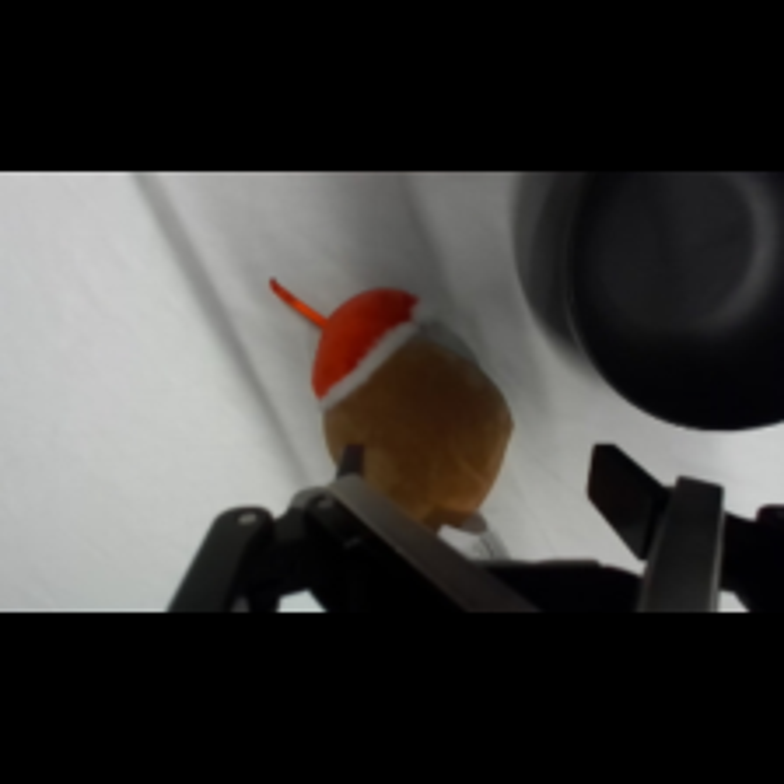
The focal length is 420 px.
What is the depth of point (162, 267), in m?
0.257
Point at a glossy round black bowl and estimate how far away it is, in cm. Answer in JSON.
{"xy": [677, 278], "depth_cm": 25.1}
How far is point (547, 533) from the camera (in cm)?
30.3
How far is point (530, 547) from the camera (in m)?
0.306
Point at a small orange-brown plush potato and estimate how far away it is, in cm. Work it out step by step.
Position in the image: (435, 432)
Edge pixels: (330, 442), (439, 343)
Size in the image = √((439 - 330)² + (442 - 343)²) = 147 px
True size ≈ 7.6 cm
Distance = focal length · true size / size in the image = 420 · 7.6 / 147 = 21.7 cm
